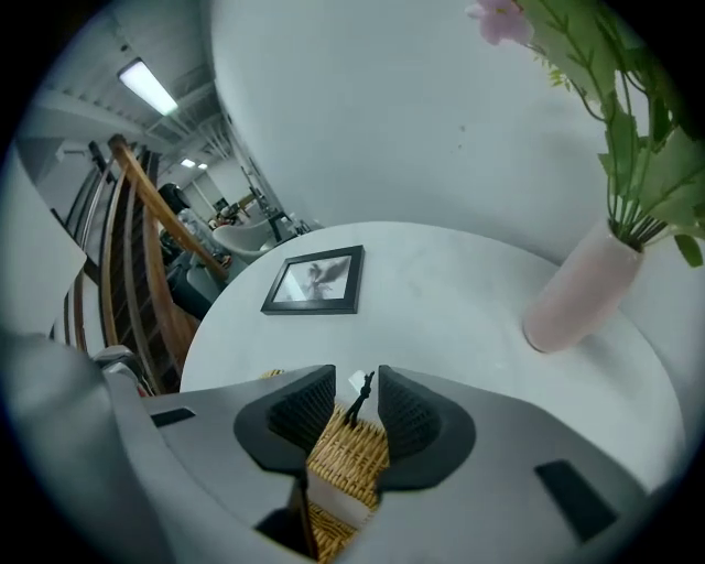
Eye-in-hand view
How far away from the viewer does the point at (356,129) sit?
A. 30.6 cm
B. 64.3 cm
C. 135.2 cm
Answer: A.
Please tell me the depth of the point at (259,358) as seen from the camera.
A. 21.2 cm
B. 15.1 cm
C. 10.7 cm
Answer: A.
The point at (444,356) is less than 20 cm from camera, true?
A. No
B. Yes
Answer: B.
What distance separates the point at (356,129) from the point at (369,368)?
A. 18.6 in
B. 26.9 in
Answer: A.
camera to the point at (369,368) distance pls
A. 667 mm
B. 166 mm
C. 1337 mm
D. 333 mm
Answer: B.
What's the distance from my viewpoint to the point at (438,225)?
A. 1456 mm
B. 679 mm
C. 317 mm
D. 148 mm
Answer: C.
